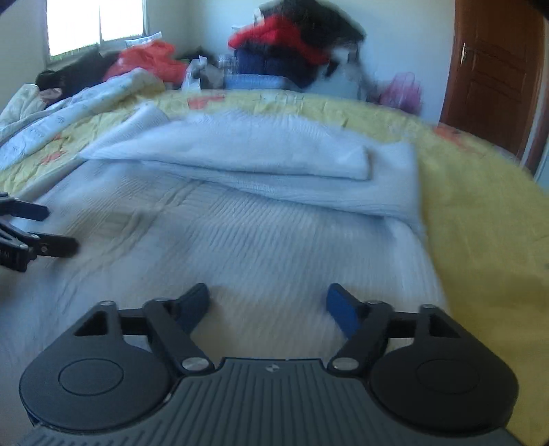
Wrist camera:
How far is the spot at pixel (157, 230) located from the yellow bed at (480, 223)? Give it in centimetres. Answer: About 31.0 centimetres, straight-line.
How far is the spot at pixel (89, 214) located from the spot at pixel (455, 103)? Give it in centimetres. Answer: About 229.9 centimetres, straight-line.
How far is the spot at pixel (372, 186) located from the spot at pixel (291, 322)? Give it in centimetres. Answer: About 14.7 centimetres, straight-line.
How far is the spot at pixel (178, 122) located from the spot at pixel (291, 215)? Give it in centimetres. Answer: About 28.8 centimetres, straight-line.
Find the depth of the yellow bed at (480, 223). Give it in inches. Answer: 8.0 inches from the camera.
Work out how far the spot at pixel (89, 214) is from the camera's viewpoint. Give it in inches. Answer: It's roughly 8.0 inches from the lens.
